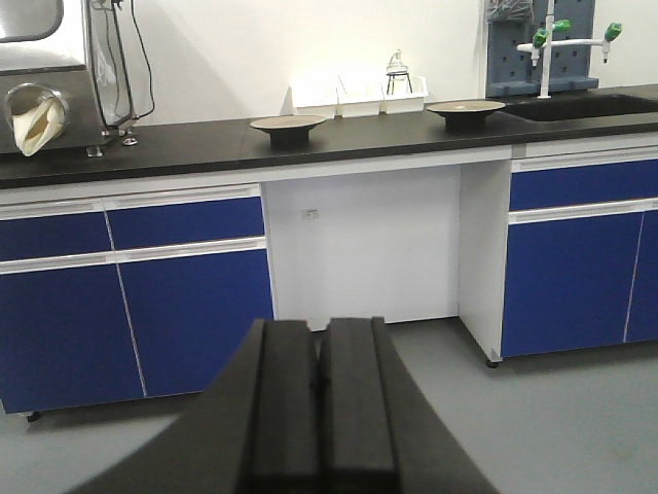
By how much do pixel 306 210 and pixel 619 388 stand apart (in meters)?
1.070

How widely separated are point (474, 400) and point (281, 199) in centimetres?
84.8

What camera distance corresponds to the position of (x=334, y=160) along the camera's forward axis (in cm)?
126.4

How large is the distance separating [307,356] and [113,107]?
65.38 inches

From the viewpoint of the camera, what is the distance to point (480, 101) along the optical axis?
5.072ft

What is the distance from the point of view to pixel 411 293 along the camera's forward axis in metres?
1.834

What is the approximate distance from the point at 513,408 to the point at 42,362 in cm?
130.6

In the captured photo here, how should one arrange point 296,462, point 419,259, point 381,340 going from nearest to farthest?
point 296,462, point 381,340, point 419,259

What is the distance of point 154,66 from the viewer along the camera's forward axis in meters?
1.846

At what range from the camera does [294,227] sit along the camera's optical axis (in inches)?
67.17

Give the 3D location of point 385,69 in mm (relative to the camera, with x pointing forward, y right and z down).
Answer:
(1915, 252, -584)

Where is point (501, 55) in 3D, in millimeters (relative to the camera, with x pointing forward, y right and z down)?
(1899, 679, -630)

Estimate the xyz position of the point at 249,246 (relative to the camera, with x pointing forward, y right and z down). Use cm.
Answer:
(134.1, -18.1, 5.7)

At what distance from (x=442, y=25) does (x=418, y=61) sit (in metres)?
0.147

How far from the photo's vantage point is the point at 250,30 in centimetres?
183.1

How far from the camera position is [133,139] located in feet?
5.189

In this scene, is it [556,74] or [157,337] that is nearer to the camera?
[157,337]

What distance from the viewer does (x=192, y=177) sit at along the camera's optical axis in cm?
125.5

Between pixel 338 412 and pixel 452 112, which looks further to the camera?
pixel 452 112

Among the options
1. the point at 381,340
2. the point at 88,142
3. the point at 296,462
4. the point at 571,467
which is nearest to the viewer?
the point at 296,462

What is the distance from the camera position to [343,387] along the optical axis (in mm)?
90

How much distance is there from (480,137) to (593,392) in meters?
0.828

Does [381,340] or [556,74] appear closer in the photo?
[381,340]
